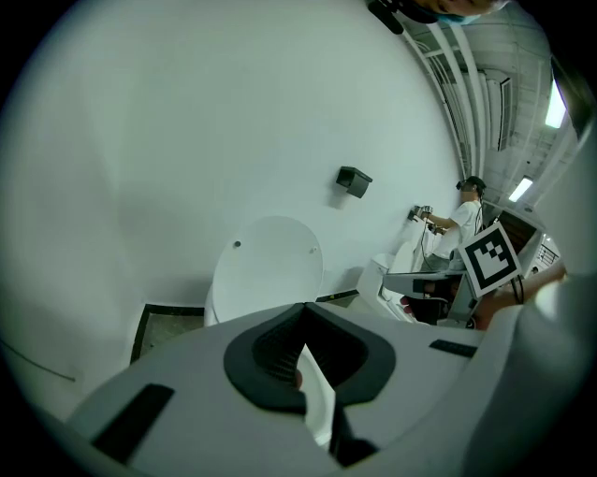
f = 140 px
**Work out how far the upright lid located at 270,265 is from the camera's viewpoint. Reply in plain English.**
Around 41.7 cm.

**If I'm looking through this camera, how far away is the point at 200,195? Reply in plain English.**
The camera is 49.4 cm from the point at 200,195.

**Depth to the point at 231,113, please. Reply in plain English.**
Maybe 39.5 cm.

**I need to know which is nearer the camera, the point at 409,122 or the point at 229,149. Reply in plain English.**
That would be the point at 229,149.

**What's the distance to the point at 187,251 from the camera position? Reply in plain English.**
It's about 56.8 cm away.

**Can you tell if the point at 227,290 is more than 50 cm away from the camera? Reply YES or NO.**
NO

